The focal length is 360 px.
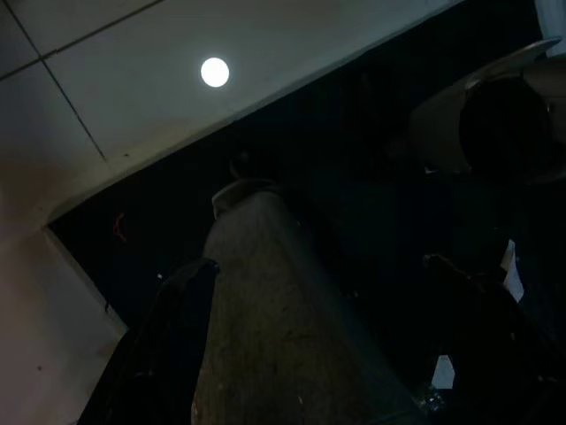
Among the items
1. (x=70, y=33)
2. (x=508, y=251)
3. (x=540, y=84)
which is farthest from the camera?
(x=508, y=251)

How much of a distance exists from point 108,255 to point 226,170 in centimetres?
26.7

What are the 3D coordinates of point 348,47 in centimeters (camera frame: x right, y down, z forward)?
(10.7, -28.2, 61.8)

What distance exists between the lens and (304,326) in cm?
12.0

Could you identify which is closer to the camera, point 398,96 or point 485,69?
point 485,69

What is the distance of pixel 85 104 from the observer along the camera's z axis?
1.973ft

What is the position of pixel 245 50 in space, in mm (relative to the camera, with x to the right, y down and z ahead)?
(-68, -271, 608)

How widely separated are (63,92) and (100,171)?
139mm

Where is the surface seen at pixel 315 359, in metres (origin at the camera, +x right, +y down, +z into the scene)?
(0.009, 0.045, 0.110)

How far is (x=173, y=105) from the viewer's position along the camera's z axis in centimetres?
61.4

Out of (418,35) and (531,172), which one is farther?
(418,35)

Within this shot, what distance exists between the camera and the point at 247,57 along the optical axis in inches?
24.04

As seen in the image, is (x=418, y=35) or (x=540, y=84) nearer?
(x=540, y=84)

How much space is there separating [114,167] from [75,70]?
0.548ft

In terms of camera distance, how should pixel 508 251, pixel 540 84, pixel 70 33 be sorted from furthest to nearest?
pixel 508 251 > pixel 70 33 > pixel 540 84

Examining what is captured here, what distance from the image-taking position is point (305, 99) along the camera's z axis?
0.633m

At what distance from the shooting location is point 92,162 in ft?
2.035

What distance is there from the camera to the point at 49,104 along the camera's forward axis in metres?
0.599

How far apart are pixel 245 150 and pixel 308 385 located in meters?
0.567

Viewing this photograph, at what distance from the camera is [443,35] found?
633mm

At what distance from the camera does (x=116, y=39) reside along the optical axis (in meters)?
0.585

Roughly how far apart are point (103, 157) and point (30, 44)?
0.662ft

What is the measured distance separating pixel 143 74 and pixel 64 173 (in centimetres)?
21.9
